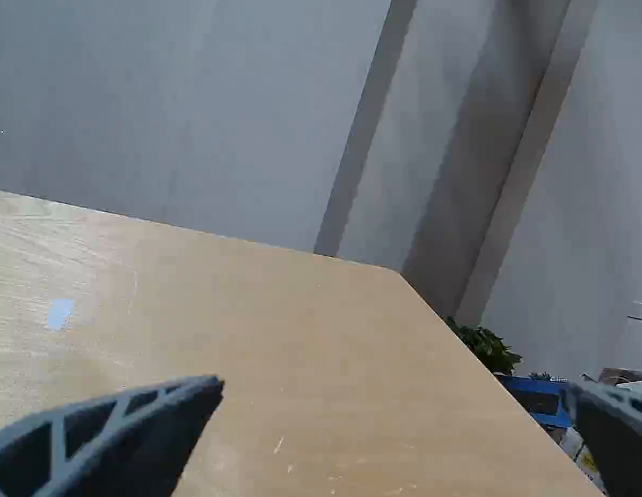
So which is further, the point at (291, 339) or the point at (75, 212)?
A: the point at (75, 212)
B: the point at (291, 339)
=> A
Seen from the camera, which is farther off, the point at (296, 7) or the point at (499, 403)?
A: the point at (499, 403)
B: the point at (296, 7)
=> B
In this image, which is closer: the point at (536, 30) or the point at (1, 297)?
A: the point at (536, 30)
B: the point at (1, 297)
=> B
Is the separation between the point at (549, 92) and the camera under 200 in?
A: No
B: Yes
=> B
Distance from the point at (549, 92) to the point at (296, 7)?
A: 23.5 in
B: 42.8 in
=> B
Tell me the distance between the point at (536, 30) and the point at (291, 339).
A: 127.4 in
B: 79.0 in
C: 49.0 in
D: 30.4 in
=> B
